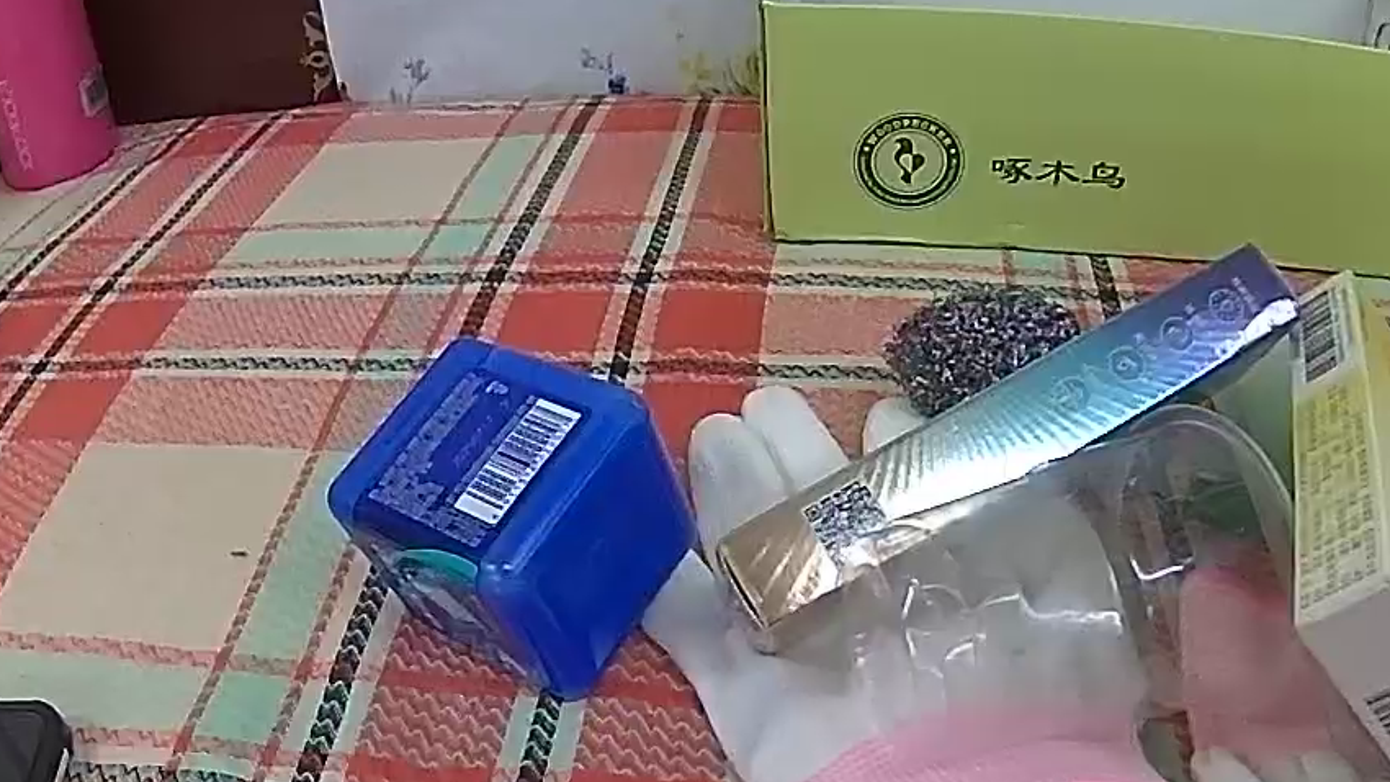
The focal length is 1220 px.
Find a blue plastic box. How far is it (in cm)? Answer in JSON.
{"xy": [520, 504], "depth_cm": 24.3}
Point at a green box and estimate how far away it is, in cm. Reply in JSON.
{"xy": [975, 69], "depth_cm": 36.3}
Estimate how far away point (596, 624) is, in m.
0.265
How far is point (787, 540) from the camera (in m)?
0.249
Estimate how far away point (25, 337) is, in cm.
39.5
